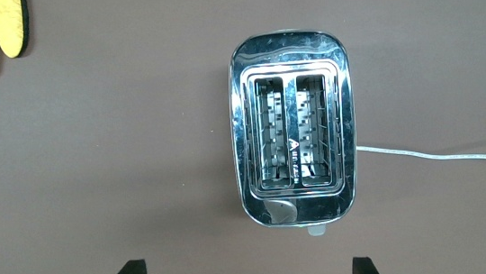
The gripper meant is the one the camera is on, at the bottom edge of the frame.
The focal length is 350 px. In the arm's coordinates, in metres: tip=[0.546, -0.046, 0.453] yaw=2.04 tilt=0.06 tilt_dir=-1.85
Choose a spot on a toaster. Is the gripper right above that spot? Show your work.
Toaster: at (293, 141)
Where the gripper would land: (273, 167)
Offset right in the image ≈ 0.027 m
Offset up in the image ≈ 0.034 m
Image right, in the arm's axes = (cos(yaw), sin(yaw)) = (cos(2.04), sin(2.04)) = (-0.452, 0.892)
Image up, in the arm's axes = (-sin(yaw), cos(yaw)) = (-0.892, -0.452)
Move = offset right × image right + offset up × image up = 0.027 × (-0.452, 0.892) + 0.034 × (-0.892, -0.452) = (-0.043, 0.009) m
Goal = tip + move = (0.546, -0.046) + (-0.043, 0.009) = (0.503, -0.037) m
Distance to move = √((-0.043)² + 0.009²) = 0.044 m
Lined up (within 0.02 m)? 0.044 ≥ 0.02, so no
